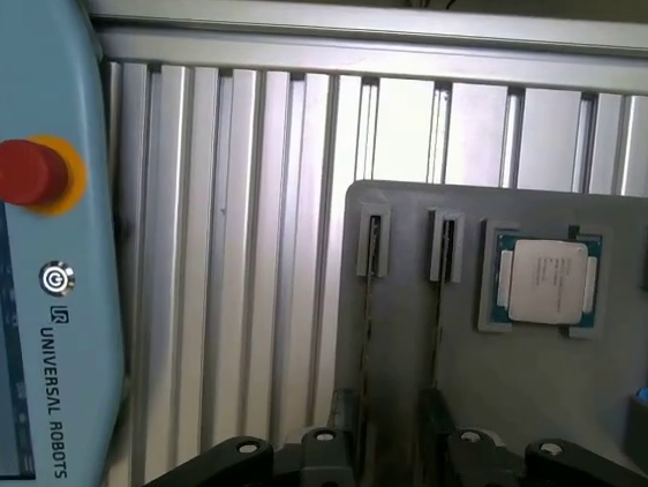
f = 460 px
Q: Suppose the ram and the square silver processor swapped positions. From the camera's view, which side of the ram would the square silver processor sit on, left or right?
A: Left.
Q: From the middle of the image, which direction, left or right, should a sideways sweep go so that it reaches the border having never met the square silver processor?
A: Left.
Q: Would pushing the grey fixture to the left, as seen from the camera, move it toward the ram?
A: Yes.
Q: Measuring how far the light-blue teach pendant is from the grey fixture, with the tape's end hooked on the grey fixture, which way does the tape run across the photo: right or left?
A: Left.
